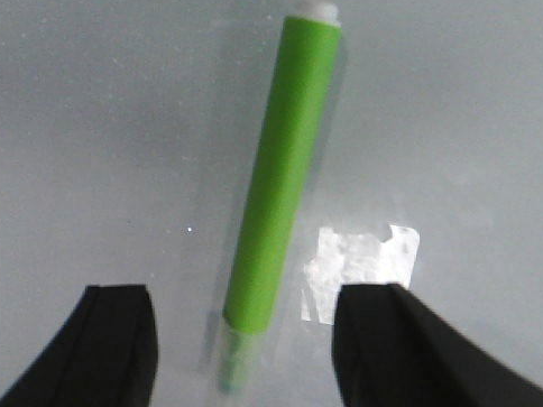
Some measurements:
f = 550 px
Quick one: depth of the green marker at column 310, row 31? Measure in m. Approx. 0.144 m
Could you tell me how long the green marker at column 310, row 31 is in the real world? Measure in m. Approx. 0.126 m
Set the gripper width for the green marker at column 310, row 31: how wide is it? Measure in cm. Approx. 1.4 cm
